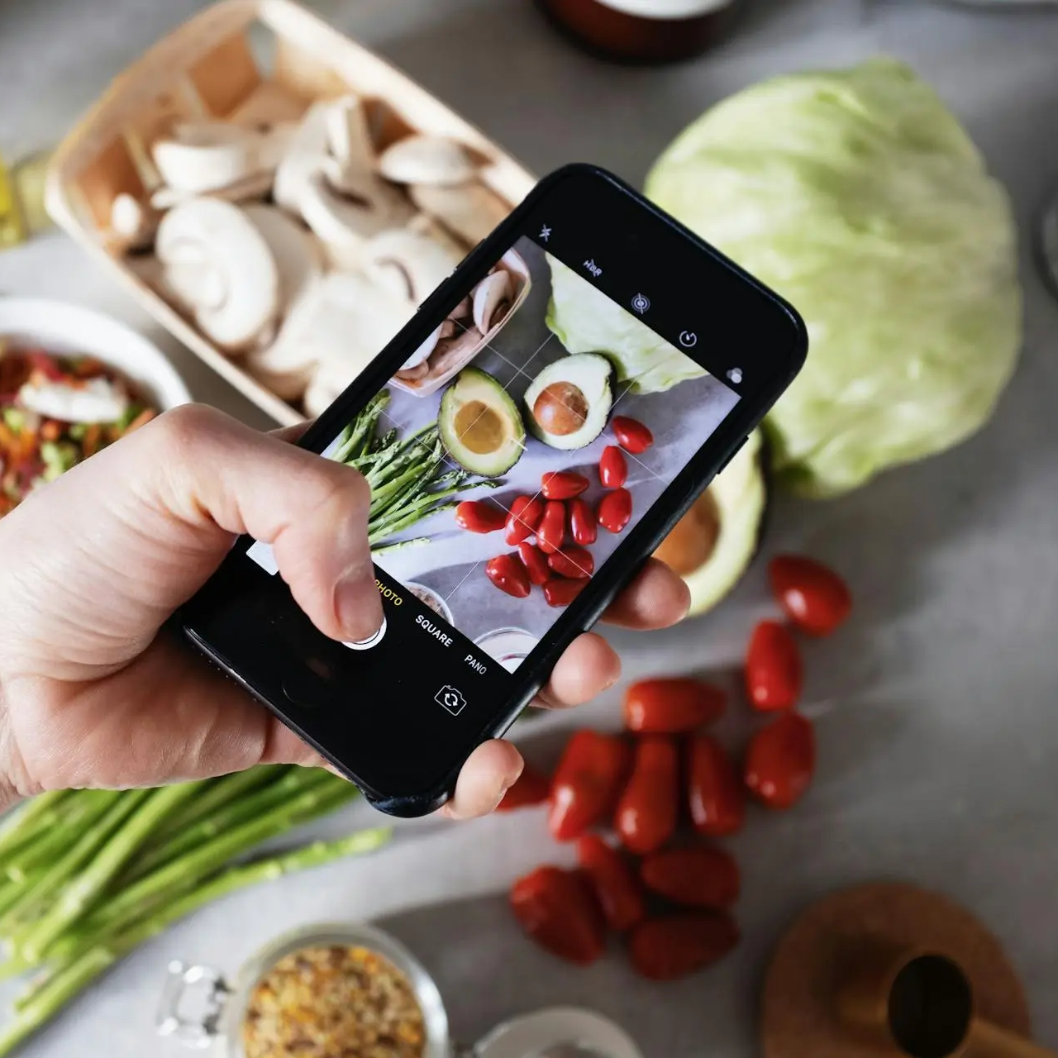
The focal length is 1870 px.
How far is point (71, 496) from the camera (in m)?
0.487
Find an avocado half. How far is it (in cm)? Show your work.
Pixel: (720, 529)
Edge pixels: (688, 611), (761, 436)
Size in the image = sqrt((761 - 688)^2 + (611 - 436)^2) = 190 px
Physical size: about 6.1 cm
Depth = focal length * physical size / size in the image = 1870 * 6.1 / 190 = 60.0 cm
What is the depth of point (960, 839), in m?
0.626
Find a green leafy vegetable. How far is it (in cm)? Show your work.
Pixel: (860, 259)
Edge pixels: (789, 78), (936, 450)
Size in the image = sqrt((936 - 789)^2 + (450 - 78)^2) = 400 px
Physical size: about 12.9 cm
Depth = focal length * physical size / size in the image = 1870 * 12.9 / 400 = 60.3 cm
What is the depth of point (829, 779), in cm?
62.9
